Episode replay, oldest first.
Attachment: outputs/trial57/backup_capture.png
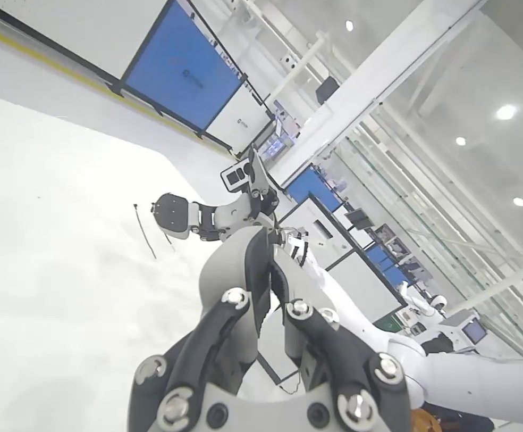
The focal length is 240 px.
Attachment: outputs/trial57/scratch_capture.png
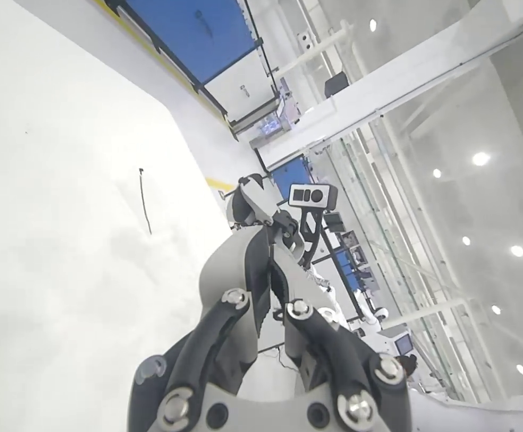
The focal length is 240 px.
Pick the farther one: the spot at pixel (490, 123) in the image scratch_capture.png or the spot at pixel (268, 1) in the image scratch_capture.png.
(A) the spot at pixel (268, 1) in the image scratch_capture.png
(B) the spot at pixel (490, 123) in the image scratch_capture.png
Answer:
A
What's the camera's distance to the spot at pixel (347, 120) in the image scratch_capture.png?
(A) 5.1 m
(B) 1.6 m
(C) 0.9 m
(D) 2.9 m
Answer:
D
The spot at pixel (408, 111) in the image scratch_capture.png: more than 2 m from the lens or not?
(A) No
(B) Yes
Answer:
B
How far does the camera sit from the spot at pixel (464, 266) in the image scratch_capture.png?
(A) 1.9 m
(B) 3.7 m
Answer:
B
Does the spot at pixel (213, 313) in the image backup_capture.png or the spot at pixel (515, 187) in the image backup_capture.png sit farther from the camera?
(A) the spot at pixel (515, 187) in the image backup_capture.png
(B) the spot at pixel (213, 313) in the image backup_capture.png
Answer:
A
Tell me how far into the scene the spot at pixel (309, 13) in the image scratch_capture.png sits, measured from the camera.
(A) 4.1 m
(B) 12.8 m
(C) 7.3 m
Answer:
A
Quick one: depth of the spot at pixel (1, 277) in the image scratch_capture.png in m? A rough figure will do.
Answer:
0.2 m
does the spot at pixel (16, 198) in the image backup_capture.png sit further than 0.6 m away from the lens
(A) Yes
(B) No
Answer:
B
